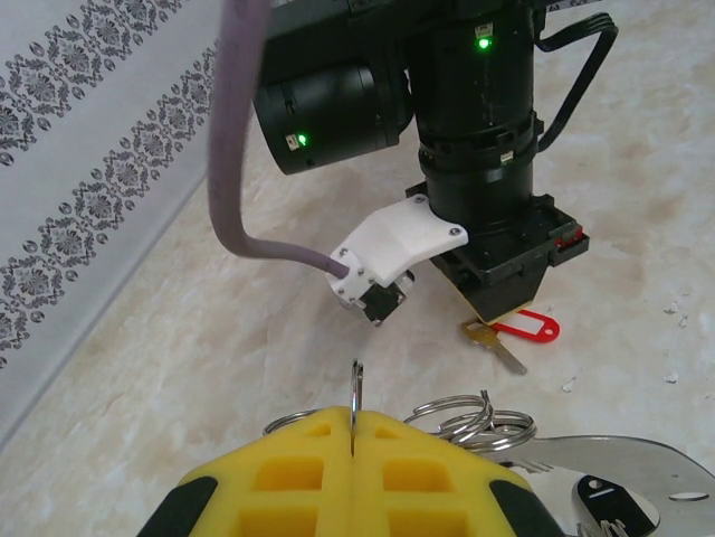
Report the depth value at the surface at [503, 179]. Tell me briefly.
Somewhere near 21.4 centimeters.
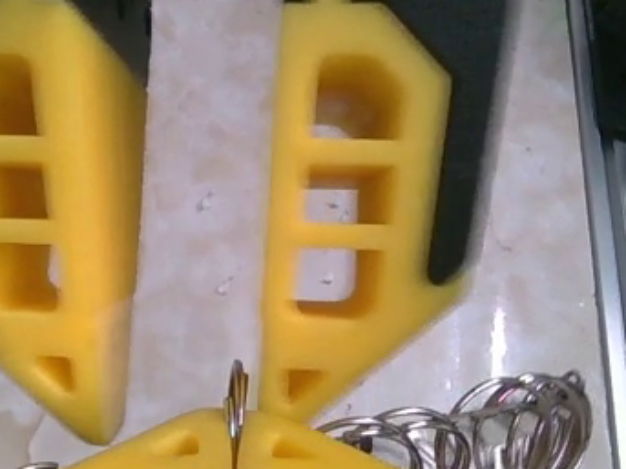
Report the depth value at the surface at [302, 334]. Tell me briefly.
Somewhere near 9.5 centimeters.
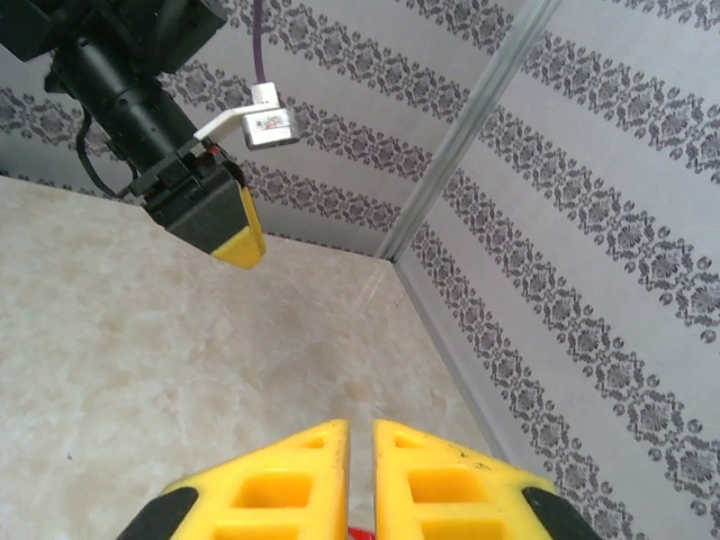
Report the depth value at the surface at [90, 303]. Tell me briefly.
Somewhere near 53.2 centimeters.
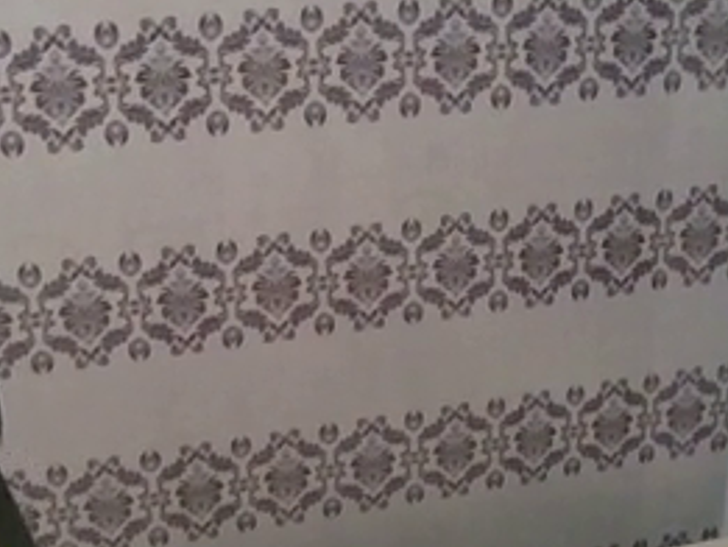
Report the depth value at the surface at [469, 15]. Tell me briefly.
Somewhere near 68.3 centimeters.
